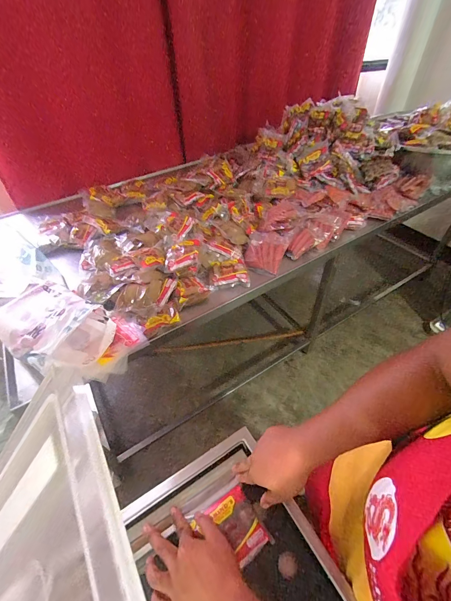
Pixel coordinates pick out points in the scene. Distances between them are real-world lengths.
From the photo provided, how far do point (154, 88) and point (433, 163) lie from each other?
1.314 m

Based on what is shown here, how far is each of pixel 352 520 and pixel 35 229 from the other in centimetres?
144.8

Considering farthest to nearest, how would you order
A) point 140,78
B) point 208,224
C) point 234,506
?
point 140,78, point 208,224, point 234,506

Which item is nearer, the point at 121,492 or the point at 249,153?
the point at 121,492

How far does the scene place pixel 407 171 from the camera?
1.295 m

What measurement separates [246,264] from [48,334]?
63.0 centimetres

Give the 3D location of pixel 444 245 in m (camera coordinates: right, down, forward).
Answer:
(1.769, -0.440, 2.259)

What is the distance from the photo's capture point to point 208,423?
140.0cm

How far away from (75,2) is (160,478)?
189.3 cm

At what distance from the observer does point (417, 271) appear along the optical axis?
7.453 ft

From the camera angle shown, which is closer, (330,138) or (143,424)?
(330,138)

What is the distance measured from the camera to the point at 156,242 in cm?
99.9

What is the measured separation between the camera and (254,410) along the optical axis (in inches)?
58.26

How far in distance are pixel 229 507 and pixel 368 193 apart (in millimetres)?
1290

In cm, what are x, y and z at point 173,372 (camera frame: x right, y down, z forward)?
(-29.6, 41.1, 159.9)

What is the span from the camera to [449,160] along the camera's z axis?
1.306 meters

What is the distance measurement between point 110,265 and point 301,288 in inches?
55.12

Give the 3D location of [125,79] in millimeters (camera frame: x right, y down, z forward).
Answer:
(-444, -981, 1245)

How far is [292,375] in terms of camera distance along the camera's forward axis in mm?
1628

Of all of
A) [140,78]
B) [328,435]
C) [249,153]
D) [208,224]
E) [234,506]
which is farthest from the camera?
[249,153]

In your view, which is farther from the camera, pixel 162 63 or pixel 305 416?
pixel 305 416

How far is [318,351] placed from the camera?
5.605ft

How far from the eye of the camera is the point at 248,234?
1079mm
